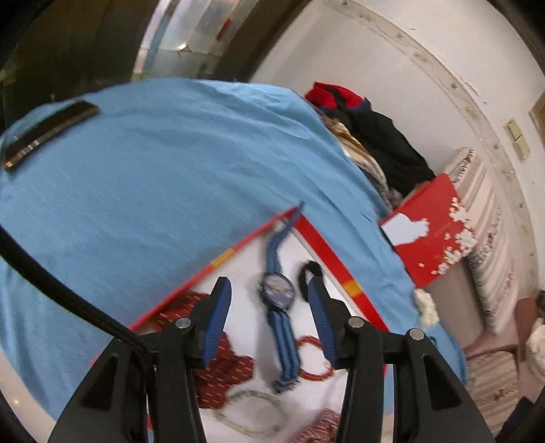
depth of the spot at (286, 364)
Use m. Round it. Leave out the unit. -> 0.15
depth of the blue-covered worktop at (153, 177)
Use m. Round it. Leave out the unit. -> 0.20
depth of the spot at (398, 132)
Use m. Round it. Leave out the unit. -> 0.60
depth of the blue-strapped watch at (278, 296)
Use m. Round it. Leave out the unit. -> 0.19
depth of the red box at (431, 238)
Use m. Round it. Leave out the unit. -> 0.42
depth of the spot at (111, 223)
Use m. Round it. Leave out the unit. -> 0.15
